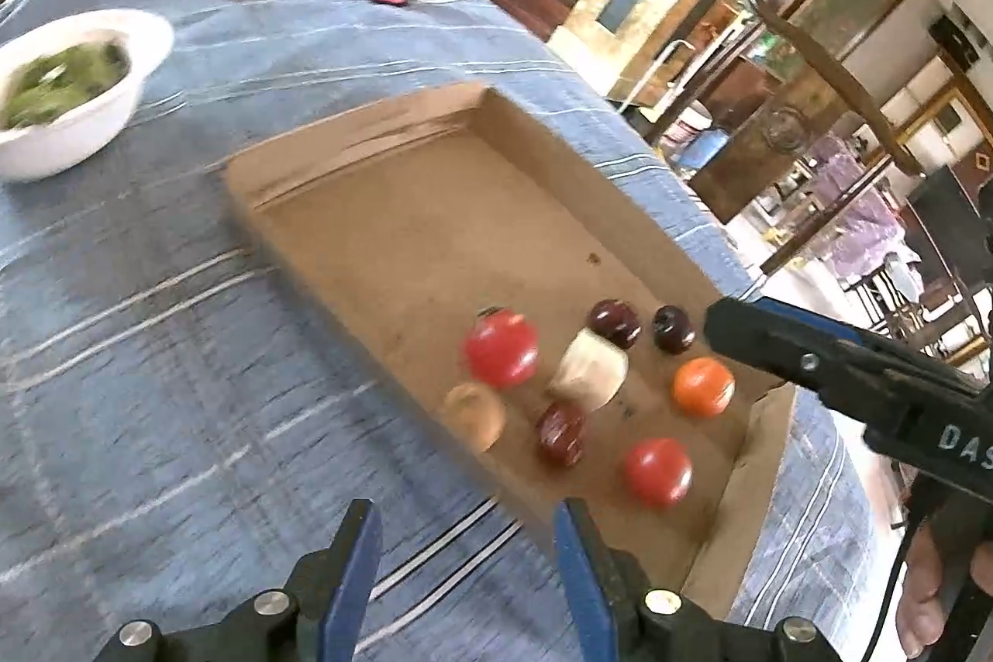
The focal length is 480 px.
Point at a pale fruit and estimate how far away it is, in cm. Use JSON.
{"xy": [477, 415], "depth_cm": 18.6}
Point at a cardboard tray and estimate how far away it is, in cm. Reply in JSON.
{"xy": [366, 136], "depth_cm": 24.0}
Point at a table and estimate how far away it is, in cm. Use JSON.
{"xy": [103, 376], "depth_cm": 15.3}
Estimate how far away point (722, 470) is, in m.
0.260
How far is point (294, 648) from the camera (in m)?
0.068
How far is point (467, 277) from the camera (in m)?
0.245
